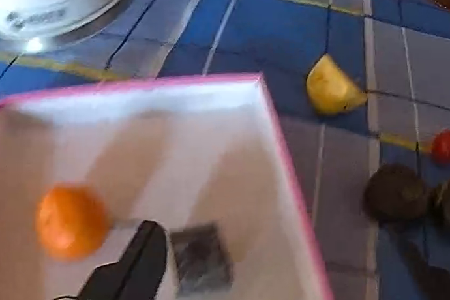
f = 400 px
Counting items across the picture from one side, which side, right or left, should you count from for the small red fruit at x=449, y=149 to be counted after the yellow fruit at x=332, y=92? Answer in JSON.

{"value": "left"}

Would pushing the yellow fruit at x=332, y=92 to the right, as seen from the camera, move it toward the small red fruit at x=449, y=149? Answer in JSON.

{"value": "yes"}

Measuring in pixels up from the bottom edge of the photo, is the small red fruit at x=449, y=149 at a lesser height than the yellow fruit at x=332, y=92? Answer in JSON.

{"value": "yes"}

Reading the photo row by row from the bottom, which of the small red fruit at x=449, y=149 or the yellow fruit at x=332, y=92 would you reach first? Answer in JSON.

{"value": "the small red fruit"}

